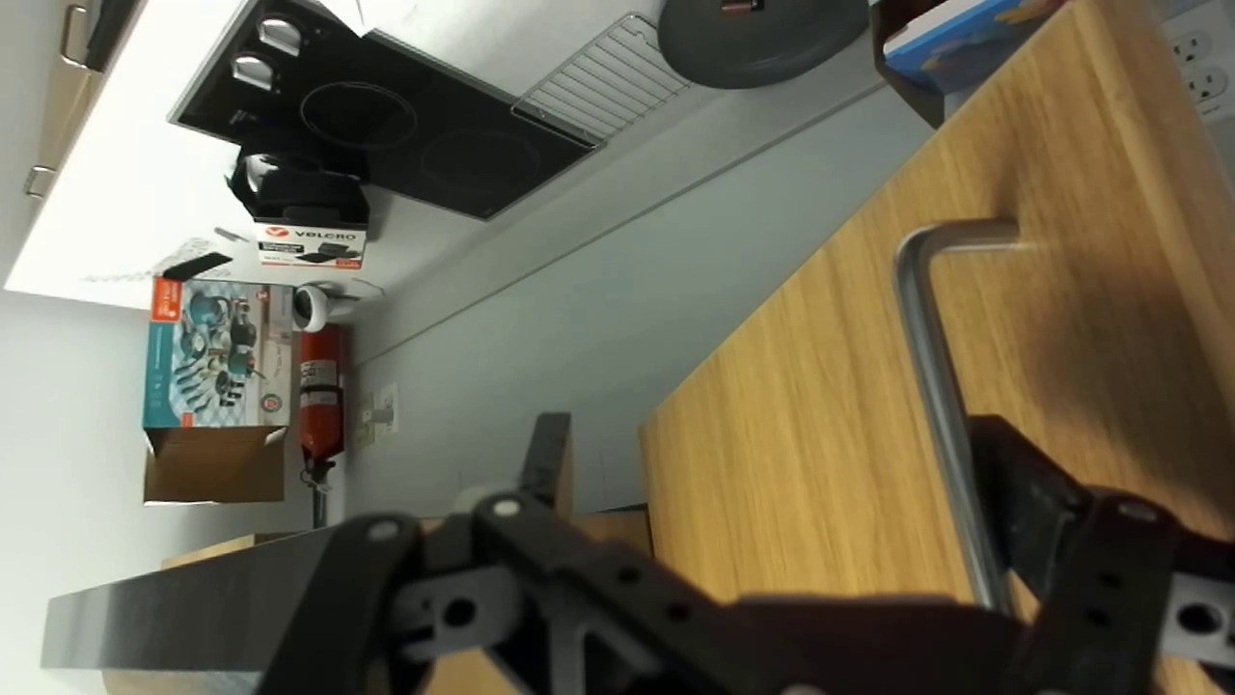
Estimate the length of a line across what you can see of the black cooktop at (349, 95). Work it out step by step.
Physical size: about 49.9 cm
Edge pixels: (215, 53), (570, 165)
Size in the image = sqrt((570 - 215)^2 + (165 - 53)^2) = 372 px
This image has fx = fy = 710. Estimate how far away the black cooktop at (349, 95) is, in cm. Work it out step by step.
Depth = focal length * physical size / size in the image = 710 * 49.9 / 372 = 95.2 cm
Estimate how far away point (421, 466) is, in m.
1.436
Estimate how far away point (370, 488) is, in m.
1.552
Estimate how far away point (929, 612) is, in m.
0.094
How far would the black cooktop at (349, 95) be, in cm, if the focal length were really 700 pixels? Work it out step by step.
Depth = focal length * physical size / size in the image = 700 * 49.9 / 372 = 93.9 cm
